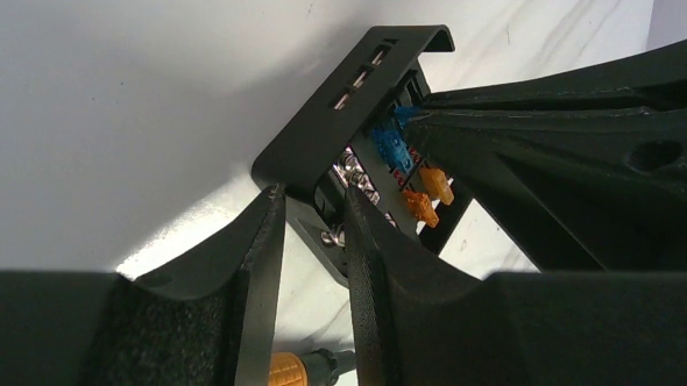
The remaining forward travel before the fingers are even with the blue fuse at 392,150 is 1 in.
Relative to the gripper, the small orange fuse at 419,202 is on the right.
